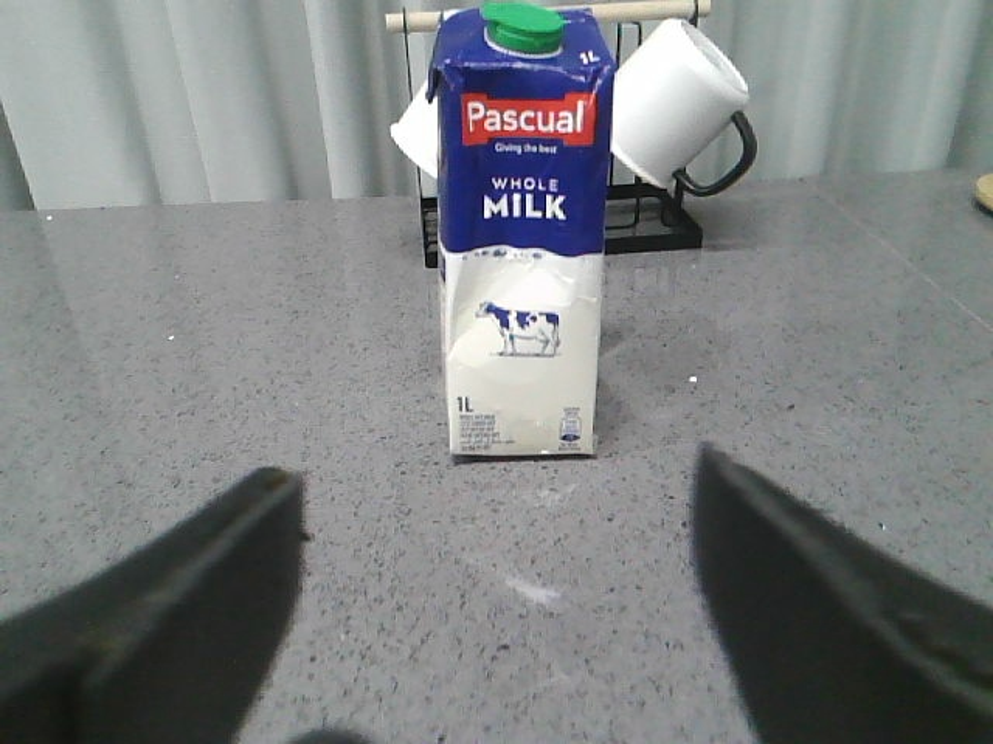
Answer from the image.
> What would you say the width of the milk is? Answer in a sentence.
The span of the milk from edge to edge is 7.1 centimeters.
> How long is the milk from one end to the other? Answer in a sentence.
The length of the milk is about 19.0 centimeters.
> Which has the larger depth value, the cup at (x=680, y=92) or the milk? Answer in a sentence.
In this photo, of the cup at (x=680, y=92) and the milk, the more distant one is the cup.
